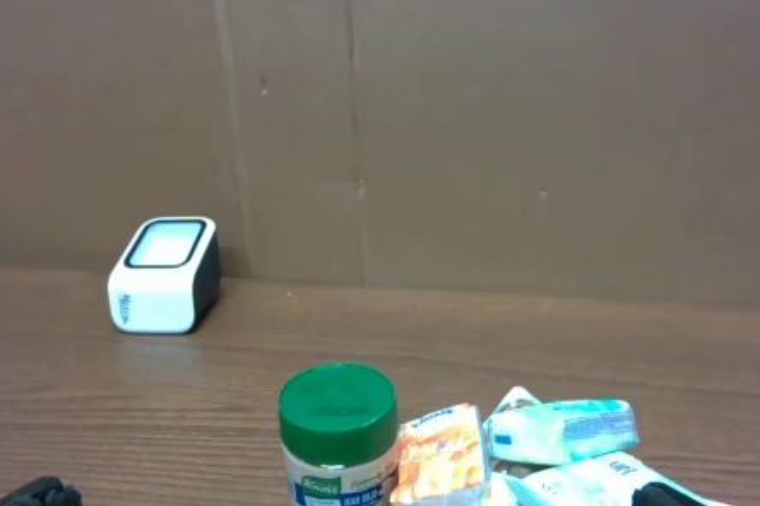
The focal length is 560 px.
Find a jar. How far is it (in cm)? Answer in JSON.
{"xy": [338, 400], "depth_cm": 29.9}
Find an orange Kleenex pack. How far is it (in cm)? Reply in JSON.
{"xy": [440, 494], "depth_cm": 28.2}
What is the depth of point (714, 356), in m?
0.48
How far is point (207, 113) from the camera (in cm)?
62.1
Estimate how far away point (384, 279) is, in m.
0.65
